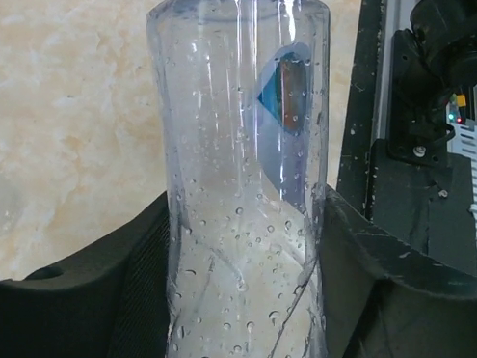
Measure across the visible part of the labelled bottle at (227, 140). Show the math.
Real span ≈ 4.5 cm
Edge pixels: (165, 140), (327, 140)
Span in the image = 327 − 165 = 162 px
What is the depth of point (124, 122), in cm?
44.5
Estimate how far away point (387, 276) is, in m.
0.071
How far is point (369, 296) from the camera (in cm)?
6.6
